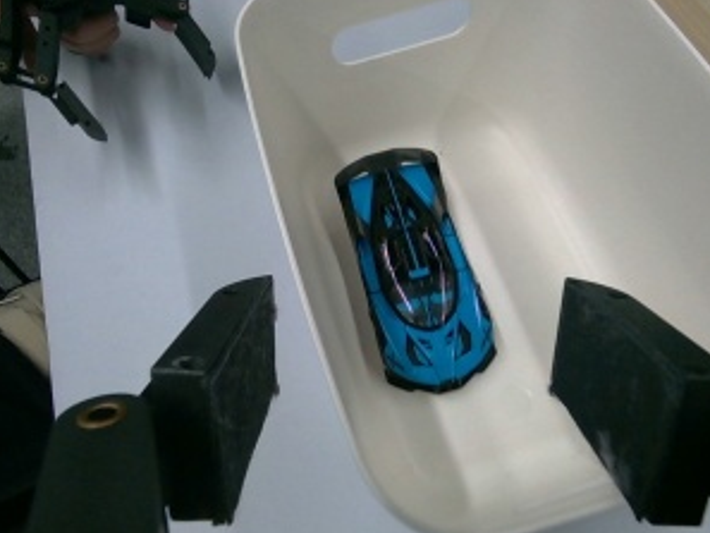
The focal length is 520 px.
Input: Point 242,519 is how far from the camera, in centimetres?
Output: ~28.7 cm
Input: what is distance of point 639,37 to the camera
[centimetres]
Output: ~26.1 cm
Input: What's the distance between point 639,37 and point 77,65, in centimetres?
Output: ~43.2 cm
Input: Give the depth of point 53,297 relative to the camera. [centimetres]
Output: ~35.7 cm
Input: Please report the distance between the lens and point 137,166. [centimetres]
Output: ~40.0 cm
